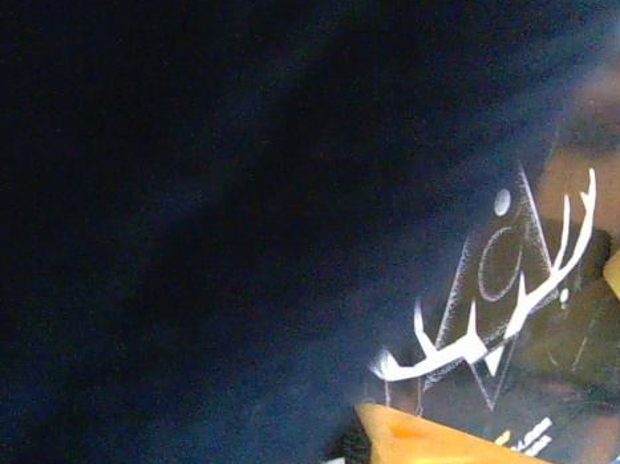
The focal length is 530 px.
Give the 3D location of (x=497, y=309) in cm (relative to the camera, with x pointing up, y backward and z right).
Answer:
(-2.1, -14.6, 5.0)

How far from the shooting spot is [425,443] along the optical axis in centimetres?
7.6

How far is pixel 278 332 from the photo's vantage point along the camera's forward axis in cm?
10.4

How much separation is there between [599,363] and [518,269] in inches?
2.90

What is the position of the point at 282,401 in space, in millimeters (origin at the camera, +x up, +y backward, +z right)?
(-34, -106, -6)

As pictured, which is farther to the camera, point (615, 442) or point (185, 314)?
point (615, 442)

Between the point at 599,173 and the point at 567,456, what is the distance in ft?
0.333

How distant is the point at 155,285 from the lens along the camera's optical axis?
85mm

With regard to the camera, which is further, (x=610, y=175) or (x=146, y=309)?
(x=610, y=175)

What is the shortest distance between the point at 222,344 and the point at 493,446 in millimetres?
47

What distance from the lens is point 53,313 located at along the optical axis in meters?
0.075

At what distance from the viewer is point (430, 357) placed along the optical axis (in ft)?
0.434

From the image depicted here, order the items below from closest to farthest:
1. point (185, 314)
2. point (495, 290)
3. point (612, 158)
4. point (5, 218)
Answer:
1. point (5, 218)
2. point (185, 314)
3. point (495, 290)
4. point (612, 158)

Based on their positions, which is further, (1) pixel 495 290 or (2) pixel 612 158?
(2) pixel 612 158

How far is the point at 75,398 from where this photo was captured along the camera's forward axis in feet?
0.256

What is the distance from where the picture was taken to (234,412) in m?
0.099

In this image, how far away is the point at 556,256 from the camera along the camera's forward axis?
0.160m

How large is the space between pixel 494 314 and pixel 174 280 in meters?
0.094

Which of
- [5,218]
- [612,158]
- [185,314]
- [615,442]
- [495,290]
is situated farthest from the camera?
[615,442]

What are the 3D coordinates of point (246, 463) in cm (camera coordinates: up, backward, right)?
(-4.5, -10.0, -1.2)

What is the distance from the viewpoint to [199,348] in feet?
0.304

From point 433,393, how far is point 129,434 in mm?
84
